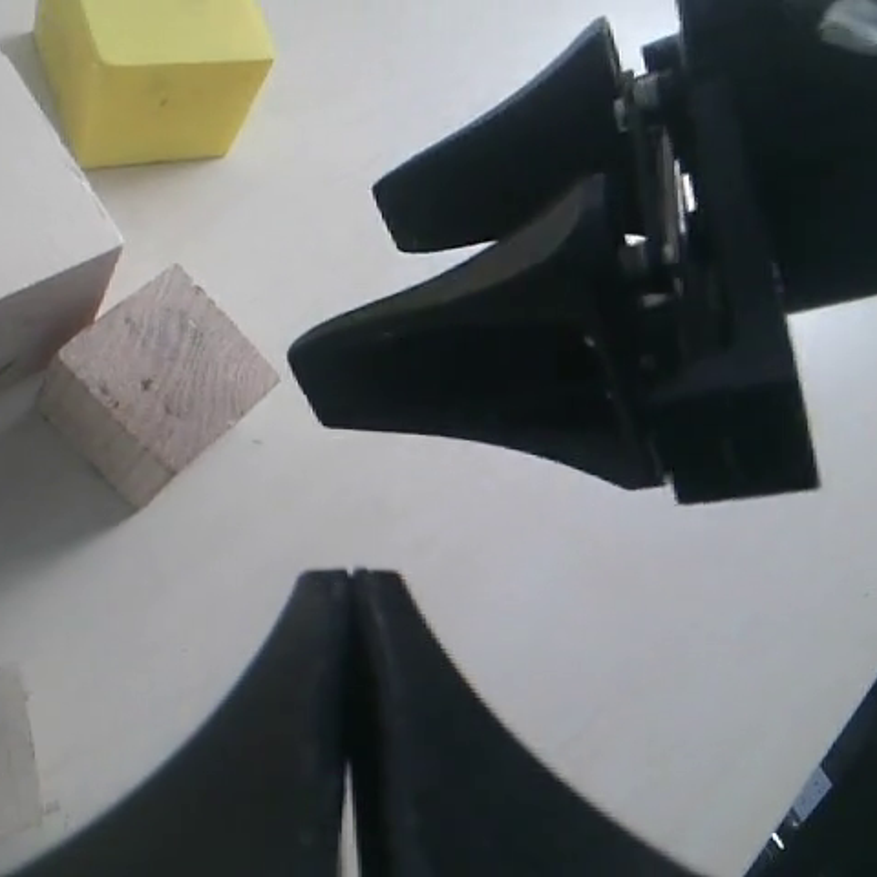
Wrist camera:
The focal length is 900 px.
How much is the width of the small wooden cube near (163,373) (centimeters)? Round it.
Somewhere near 6 centimeters.

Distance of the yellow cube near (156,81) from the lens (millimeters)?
Around 295 millimeters.

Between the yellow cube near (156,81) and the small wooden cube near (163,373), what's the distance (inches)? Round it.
Roughly 4 inches.

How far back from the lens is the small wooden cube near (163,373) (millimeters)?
It's 265 millimeters away.

